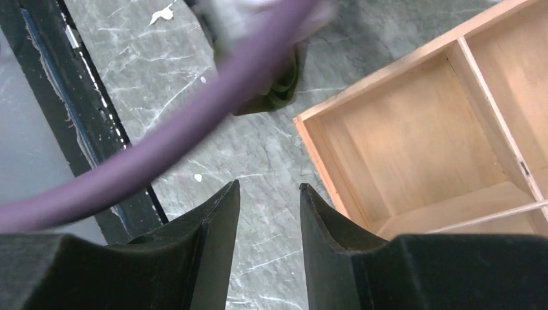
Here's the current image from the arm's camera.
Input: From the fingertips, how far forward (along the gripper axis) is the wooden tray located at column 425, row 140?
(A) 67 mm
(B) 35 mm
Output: (A) 67 mm
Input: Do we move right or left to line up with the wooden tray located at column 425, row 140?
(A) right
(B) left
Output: (A) right
